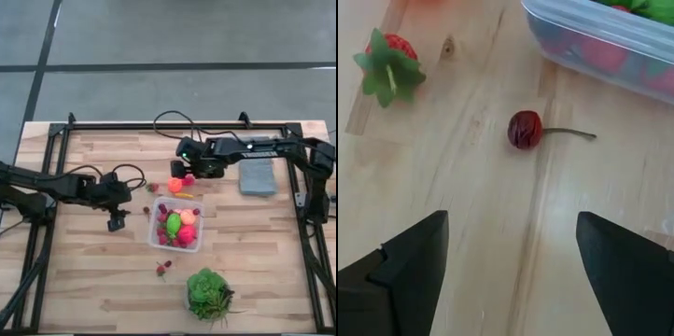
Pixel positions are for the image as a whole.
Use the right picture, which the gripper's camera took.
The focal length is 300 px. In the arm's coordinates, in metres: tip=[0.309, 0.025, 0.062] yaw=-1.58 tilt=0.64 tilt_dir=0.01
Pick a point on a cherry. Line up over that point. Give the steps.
Cherry: pixel (526, 129)
Going straight down, the gripper lands at: (507, 236)
Gap right in the picture ≈ 0.010 m
Gap up in the picture ≈ 0.055 m
Picture right, in the arm's axes = (cos(yaw), sin(yaw)) = (cos(-1.58), sin(-1.58)) = (-0.009, -1.000)
Picture up, in the arm's axes = (-sin(yaw), cos(yaw)) = (1.000, -0.009)
Move = gap right × picture right + gap up × picture up = 0.010 × (-0.009, -1.000) + 0.055 × (1.000, -0.009) = (0.055, -0.010) m
New position = tip + move = (0.309, 0.025) + (0.055, -0.010) = (0.364, 0.015) m
Distance to move = √(0.055² + (-0.010)²) = 0.056 m
Lined up to begin with (within 0.02 m)? 0.056 ≥ 0.02, so no
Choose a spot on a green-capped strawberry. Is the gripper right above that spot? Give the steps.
Green-capped strawberry: pixel (391, 69)
Going straight down, the gripper lands at: (507, 236)
Gap right in the picture ≈ -0.062 m
Gap up in the picture ≈ 0.085 m
Picture right, in the arm's axes = (cos(yaw), sin(yaw)) = (cos(-1.58), sin(-1.58)) = (-0.009, -1.000)
Picture up, in the arm's axes = (-sin(yaw), cos(yaw)) = (1.000, -0.009)
Move = gap right × picture right + gap up × picture up = -0.062 × (-0.009, -1.000) + 0.085 × (1.000, -0.009) = (0.086, 0.061) m
New position = tip + move = (0.309, 0.025) + (0.086, 0.061) = (0.395, 0.086) m
Distance to move = √(0.086² + 0.061²) = 0.105 m
Lined up (within 0.02 m)? 0.105 ≥ 0.02, so no
